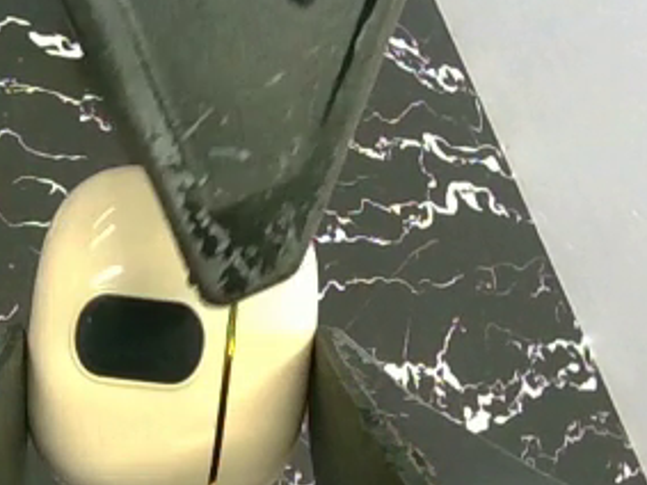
Give me the difference in range between point 117,259 and point 291,44, the first being farther. I need it in cm. Answer in JSON. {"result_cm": 3.1}
Work out how far point 197,307 is from the camera's viewpoint. I need it in cm. Answer in JSON. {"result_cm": 13.1}
Which is the more faraway one, point 435,62 or point 398,216? Answer in JSON. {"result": "point 435,62"}
